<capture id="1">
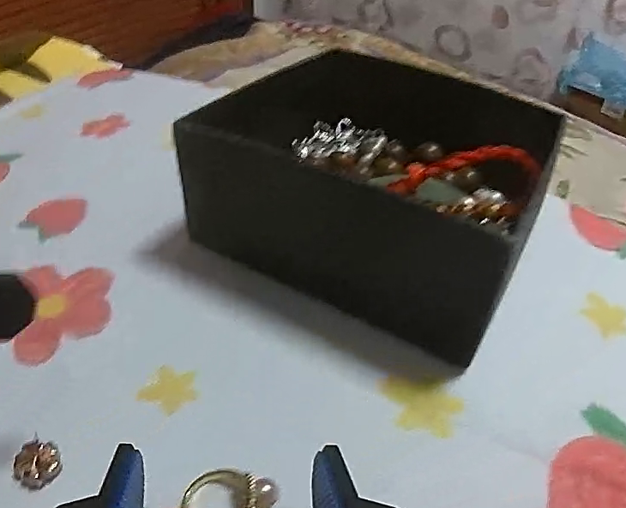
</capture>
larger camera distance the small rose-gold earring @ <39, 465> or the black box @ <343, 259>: The black box
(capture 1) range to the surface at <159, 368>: 17.0 centimetres
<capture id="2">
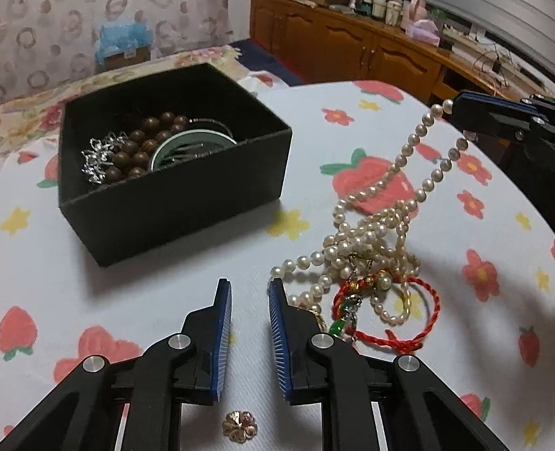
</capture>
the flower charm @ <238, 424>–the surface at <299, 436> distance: 3.0 centimetres
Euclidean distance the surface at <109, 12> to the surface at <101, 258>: 197.7 centimetres
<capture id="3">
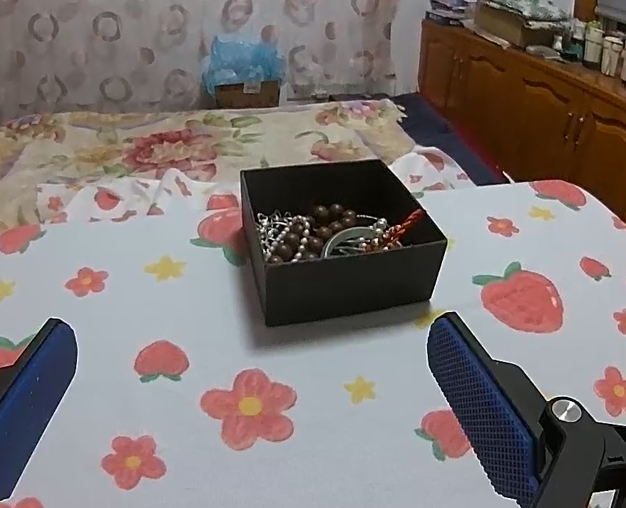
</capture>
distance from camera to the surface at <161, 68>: 188.2 centimetres
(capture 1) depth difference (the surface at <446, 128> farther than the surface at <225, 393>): 9.7 centimetres
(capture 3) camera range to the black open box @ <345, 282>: 29.1 centimetres
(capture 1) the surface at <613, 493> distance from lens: 14.0 centimetres
